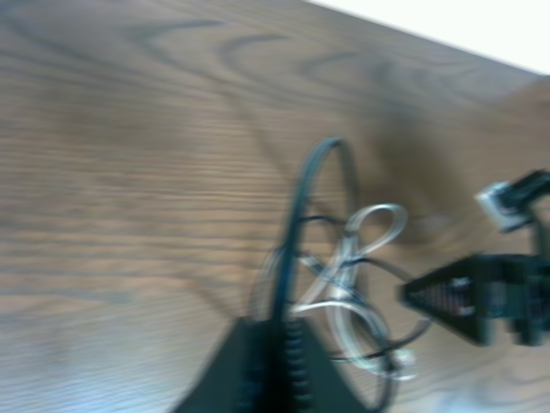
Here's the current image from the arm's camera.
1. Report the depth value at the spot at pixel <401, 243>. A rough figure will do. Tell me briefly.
Roughly 49cm from the viewpoint.
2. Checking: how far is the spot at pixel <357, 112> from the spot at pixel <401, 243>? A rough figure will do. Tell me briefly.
About 18cm.
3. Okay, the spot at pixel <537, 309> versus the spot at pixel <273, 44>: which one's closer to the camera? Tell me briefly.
the spot at pixel <537, 309>
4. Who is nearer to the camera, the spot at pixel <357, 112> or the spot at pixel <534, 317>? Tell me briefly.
The spot at pixel <534, 317>.
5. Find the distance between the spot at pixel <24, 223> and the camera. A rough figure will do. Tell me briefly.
Roughly 28cm from the viewpoint.
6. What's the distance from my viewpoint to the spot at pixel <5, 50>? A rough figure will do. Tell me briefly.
Roughly 30cm from the viewpoint.
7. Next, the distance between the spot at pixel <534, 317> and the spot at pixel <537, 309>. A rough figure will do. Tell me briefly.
Approximately 1cm.
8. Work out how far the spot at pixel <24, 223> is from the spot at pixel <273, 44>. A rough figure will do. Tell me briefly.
I'd say 32cm.
